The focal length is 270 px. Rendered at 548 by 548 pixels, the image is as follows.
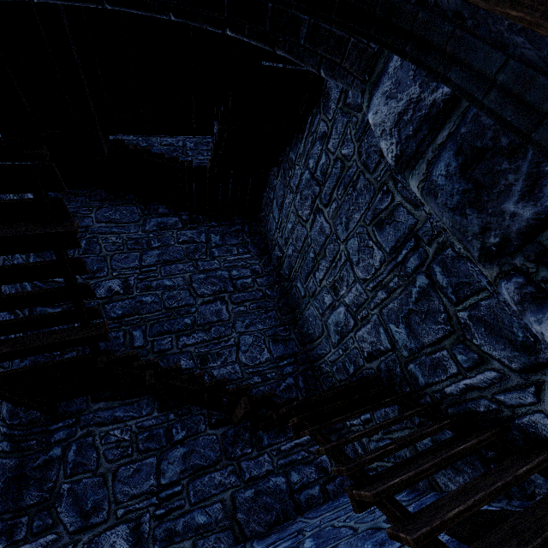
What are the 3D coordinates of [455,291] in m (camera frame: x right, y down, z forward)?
(2.06, 0.20, 3.10)

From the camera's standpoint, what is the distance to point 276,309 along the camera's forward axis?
25.0ft

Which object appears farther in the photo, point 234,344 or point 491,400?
point 234,344

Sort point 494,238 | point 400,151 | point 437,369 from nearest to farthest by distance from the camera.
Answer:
point 494,238 < point 400,151 < point 437,369

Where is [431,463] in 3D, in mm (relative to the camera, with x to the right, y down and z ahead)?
(1405, 1687, 2438)

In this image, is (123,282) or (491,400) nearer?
(491,400)

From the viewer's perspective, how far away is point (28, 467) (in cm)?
477

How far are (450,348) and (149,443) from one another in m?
5.56

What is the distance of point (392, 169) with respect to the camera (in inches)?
145

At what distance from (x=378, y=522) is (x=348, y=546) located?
0.59 metres

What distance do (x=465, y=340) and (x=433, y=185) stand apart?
2434 mm

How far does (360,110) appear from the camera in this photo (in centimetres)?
408

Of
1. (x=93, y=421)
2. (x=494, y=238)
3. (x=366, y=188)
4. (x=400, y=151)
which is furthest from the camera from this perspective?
(x=93, y=421)

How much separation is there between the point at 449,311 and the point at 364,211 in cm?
192

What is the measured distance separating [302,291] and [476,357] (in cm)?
423

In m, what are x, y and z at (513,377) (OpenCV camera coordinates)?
(2.34, 1.01, 2.68)

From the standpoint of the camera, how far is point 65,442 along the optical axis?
5.11 metres

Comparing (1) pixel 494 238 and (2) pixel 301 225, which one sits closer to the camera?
(1) pixel 494 238

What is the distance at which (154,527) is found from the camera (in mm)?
4703

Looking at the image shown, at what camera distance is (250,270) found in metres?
8.22

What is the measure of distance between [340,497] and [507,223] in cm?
618

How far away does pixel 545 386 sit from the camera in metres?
2.45

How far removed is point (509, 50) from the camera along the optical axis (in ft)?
2.50
